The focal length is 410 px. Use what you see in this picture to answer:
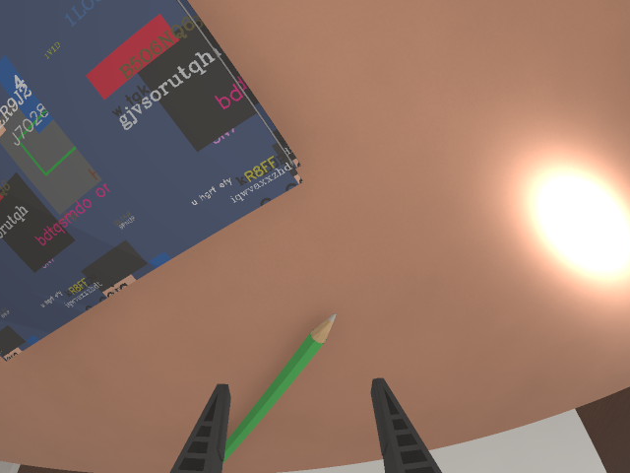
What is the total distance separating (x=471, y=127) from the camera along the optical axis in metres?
0.116

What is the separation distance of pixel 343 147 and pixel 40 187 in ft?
0.293

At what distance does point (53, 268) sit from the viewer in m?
0.116

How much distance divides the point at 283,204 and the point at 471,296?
81mm

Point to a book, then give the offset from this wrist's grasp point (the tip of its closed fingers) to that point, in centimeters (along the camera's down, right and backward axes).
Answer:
(54, 150), offset (-7.5, -6.6, 3.6)

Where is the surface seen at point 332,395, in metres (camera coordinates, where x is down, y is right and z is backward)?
(0.071, 0.008, -0.176)

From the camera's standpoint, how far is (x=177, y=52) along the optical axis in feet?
0.287

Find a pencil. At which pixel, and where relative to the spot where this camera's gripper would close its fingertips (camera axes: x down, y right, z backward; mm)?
(280, 384), offset (8, -9, -27)

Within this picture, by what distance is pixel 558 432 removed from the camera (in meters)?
0.431

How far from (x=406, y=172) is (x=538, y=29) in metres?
0.062

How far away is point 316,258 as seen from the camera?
0.136 metres

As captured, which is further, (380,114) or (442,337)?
(442,337)

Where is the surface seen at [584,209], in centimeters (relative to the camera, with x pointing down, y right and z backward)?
(-1.0, 10.3, -13.5)

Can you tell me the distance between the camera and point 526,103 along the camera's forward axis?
11.3 centimetres

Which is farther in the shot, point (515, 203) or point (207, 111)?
point (515, 203)

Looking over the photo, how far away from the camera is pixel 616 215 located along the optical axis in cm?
13.8

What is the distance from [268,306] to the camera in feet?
0.478

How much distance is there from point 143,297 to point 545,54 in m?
0.157
